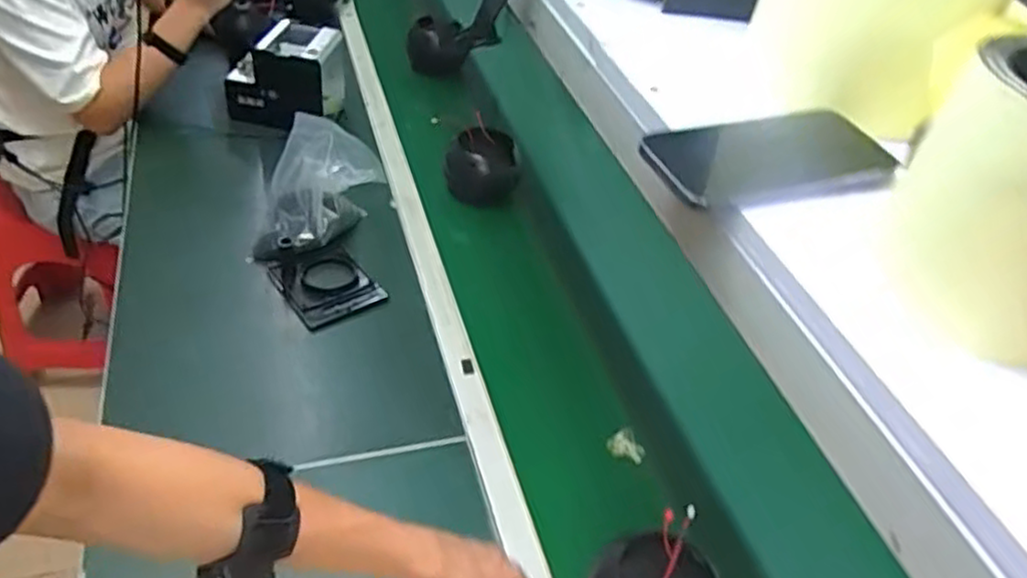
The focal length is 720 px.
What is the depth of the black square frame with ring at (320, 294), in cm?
102.4
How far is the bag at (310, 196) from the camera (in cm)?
105.8
